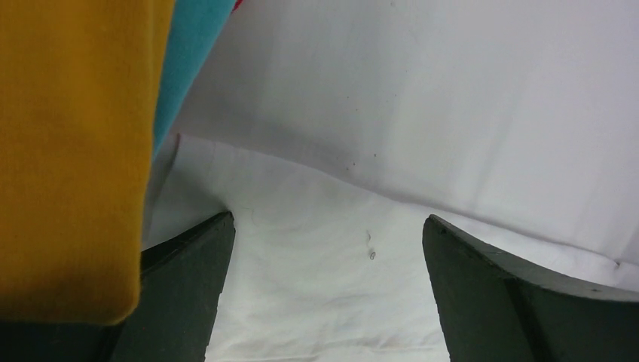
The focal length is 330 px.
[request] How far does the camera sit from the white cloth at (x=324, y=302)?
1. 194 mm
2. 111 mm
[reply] 1
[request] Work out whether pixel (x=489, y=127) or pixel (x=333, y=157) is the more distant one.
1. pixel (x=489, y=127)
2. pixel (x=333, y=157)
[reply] 1
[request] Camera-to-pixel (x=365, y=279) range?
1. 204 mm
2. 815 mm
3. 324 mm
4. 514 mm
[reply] 1
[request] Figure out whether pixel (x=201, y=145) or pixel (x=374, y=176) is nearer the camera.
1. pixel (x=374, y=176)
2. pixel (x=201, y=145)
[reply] 2
